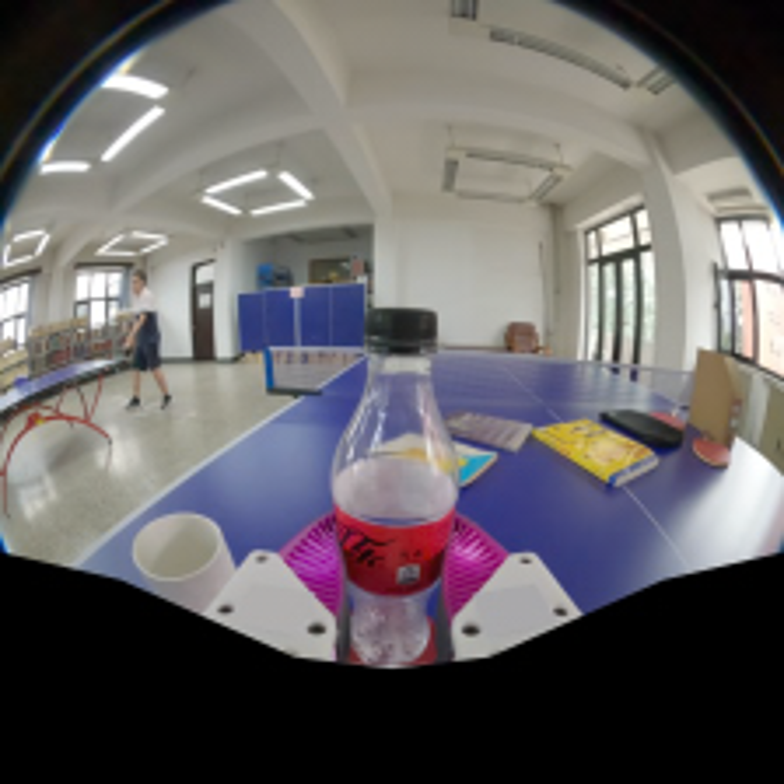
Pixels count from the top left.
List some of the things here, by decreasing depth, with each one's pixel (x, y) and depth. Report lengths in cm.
- blue partition panel: [250, 306], 627.1 cm
- blue partition panel: [278, 302], 619.0 cm
- blue partition panel: [316, 313], 616.6 cm
- blue partition panel: [348, 299], 602.5 cm
- brown chair: [519, 337], 570.4 cm
- table tennis net: [288, 369], 100.3 cm
- gray notebook: [481, 428], 66.5 cm
- yellow book: [607, 453], 48.5 cm
- white cup: [183, 561], 20.3 cm

